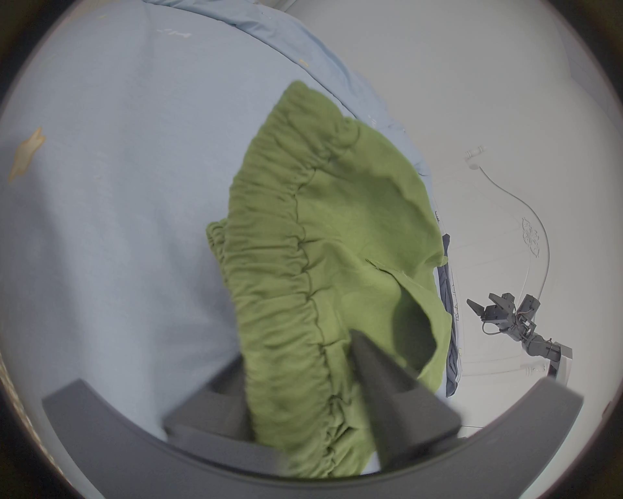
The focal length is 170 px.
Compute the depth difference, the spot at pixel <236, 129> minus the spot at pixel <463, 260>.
-67.0 centimetres
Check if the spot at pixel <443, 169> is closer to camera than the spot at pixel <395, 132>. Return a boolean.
False
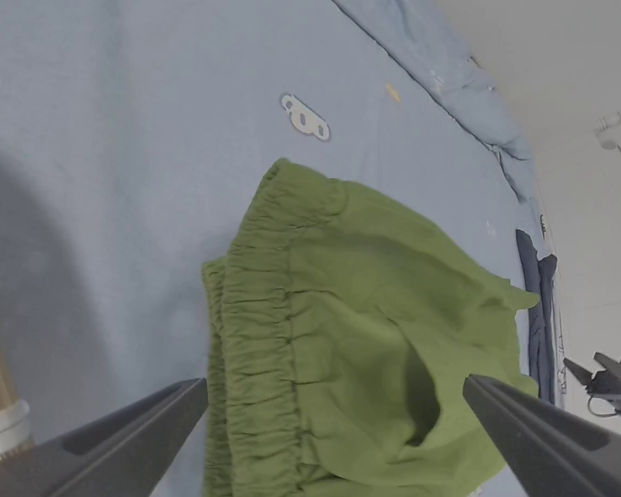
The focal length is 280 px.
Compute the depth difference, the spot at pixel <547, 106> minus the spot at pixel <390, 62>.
67.8 centimetres
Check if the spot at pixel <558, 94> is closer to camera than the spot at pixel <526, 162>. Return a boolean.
False
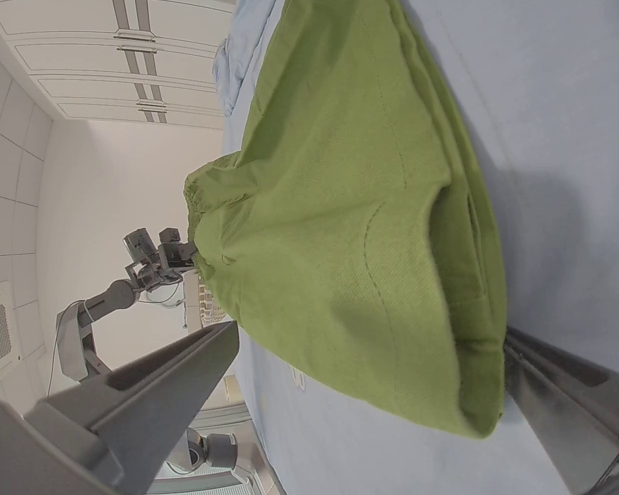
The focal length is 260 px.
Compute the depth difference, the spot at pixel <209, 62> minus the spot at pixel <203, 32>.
26.5 centimetres
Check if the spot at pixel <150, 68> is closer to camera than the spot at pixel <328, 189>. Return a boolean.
False
